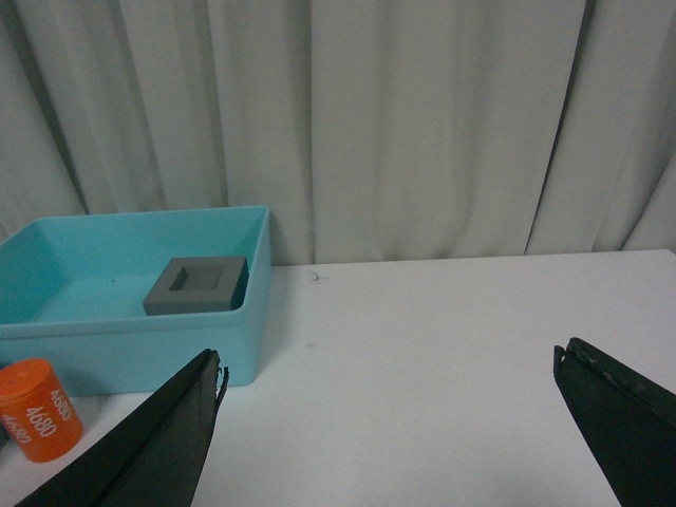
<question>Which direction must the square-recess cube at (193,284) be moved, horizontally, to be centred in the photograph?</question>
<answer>Right</answer>
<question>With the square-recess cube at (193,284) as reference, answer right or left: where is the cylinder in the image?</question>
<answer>Left</answer>
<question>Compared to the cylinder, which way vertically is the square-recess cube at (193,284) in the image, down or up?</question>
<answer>Up</answer>
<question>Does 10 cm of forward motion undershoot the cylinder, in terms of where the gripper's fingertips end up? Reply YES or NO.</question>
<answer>YES</answer>
